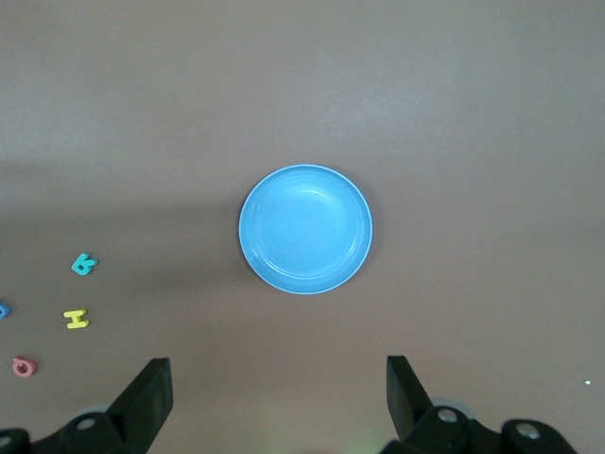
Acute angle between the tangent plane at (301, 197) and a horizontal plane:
0°
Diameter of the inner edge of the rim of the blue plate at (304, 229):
18.6 cm
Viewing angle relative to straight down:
12°
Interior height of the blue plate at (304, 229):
1.9 cm
